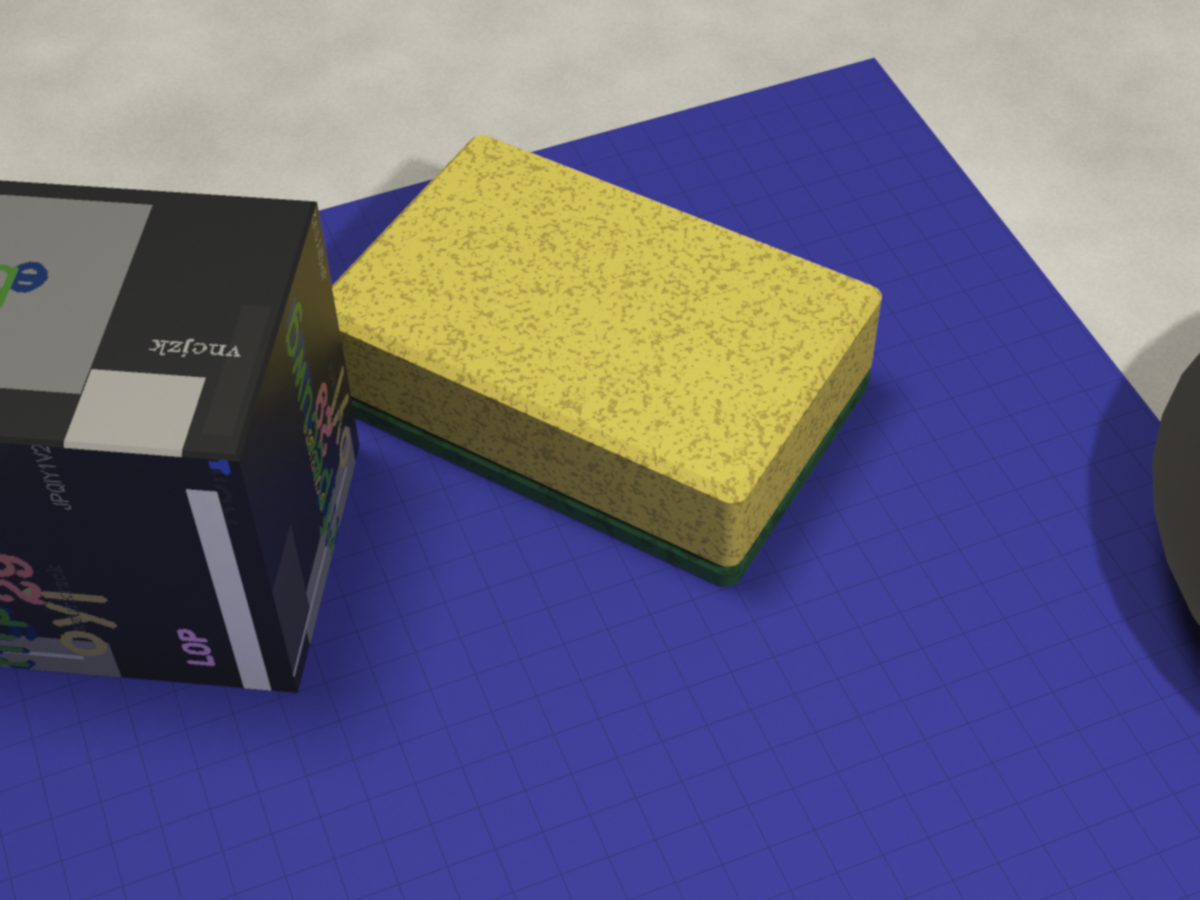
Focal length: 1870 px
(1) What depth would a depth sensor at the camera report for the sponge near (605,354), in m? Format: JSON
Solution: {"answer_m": 0.383}
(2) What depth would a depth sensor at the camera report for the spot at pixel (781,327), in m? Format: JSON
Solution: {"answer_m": 0.387}
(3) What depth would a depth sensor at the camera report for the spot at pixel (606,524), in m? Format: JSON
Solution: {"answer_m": 0.389}
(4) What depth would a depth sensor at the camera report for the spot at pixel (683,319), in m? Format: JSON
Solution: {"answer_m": 0.389}
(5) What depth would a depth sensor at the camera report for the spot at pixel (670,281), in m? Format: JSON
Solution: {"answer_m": 0.396}
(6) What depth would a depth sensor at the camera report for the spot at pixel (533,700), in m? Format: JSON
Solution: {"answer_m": 0.366}
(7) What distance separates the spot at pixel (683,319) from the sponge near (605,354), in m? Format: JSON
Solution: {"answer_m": 0.019}
